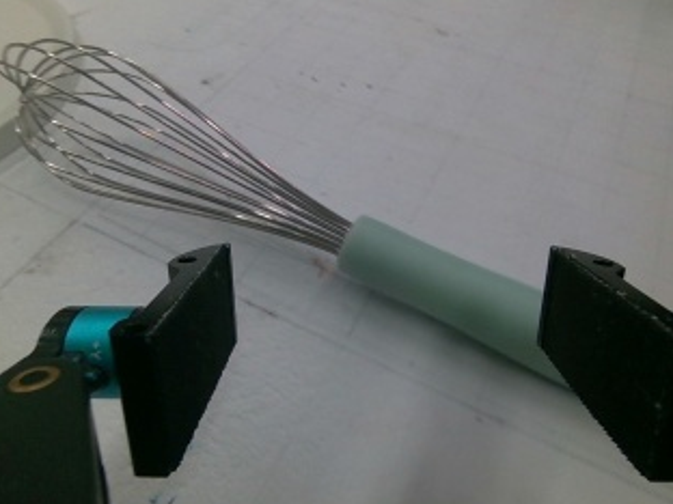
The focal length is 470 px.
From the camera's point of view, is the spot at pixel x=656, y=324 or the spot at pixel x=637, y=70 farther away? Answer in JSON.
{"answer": "spot at pixel x=637, y=70"}
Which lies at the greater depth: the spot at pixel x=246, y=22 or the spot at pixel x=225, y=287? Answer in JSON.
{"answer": "spot at pixel x=246, y=22"}
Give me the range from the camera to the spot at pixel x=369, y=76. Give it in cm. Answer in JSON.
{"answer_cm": 26.0}
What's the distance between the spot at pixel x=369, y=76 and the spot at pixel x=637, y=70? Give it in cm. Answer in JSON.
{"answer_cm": 15.8}
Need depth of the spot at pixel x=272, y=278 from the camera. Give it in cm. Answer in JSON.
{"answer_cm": 17.8}
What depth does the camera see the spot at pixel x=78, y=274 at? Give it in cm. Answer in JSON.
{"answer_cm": 17.8}
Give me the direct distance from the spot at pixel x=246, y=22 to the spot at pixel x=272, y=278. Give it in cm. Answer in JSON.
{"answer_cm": 19.5}
